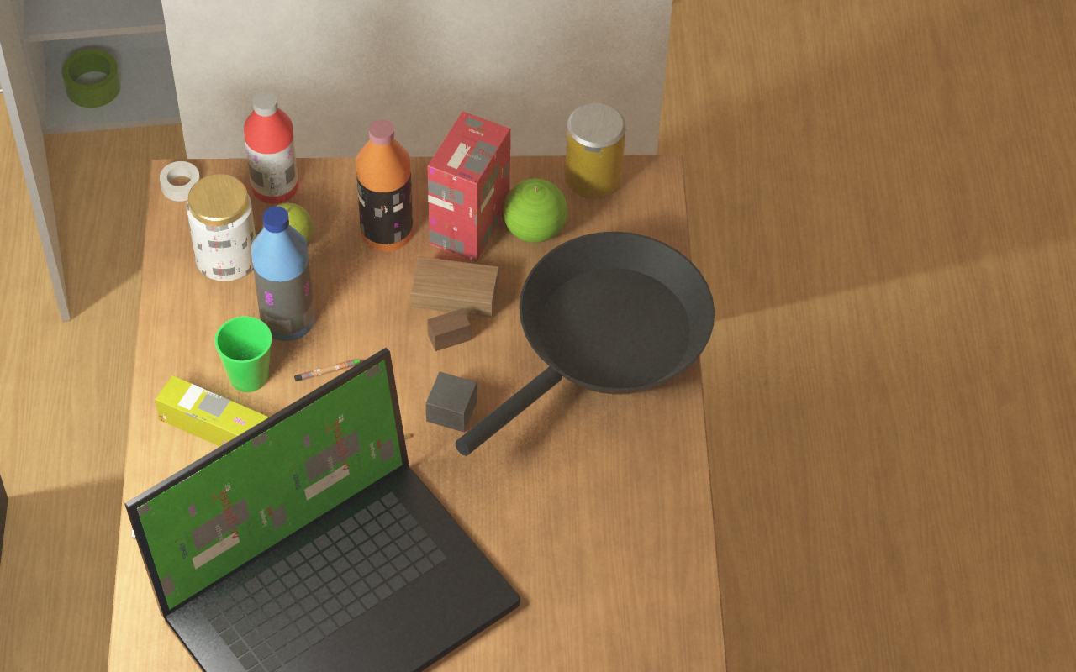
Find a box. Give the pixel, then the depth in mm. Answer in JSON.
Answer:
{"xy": [468, 186], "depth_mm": 2747}

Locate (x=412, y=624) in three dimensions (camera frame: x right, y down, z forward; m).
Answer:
(-0.142, 0.326, 2.556)

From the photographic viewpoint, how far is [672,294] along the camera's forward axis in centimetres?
283.9

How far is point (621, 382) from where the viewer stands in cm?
276.1

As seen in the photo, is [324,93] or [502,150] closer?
[502,150]

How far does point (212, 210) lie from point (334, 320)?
205mm

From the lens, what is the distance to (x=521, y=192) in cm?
283.9

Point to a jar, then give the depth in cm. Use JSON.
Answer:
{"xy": [221, 227], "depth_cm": 274.9}

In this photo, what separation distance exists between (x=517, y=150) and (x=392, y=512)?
95.3 cm

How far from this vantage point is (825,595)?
11.779ft

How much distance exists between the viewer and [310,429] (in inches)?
99.03

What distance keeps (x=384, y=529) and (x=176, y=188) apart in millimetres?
571

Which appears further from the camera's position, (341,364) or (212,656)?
(341,364)

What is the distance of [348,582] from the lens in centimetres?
258.4

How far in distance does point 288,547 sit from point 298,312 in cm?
30.6

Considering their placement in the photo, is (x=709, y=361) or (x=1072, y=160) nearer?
(x=709, y=361)

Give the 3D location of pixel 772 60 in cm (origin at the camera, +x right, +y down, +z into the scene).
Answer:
(44.0, -51.7, 424.1)

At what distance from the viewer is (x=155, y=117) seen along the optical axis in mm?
4104

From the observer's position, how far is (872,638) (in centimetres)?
354.8
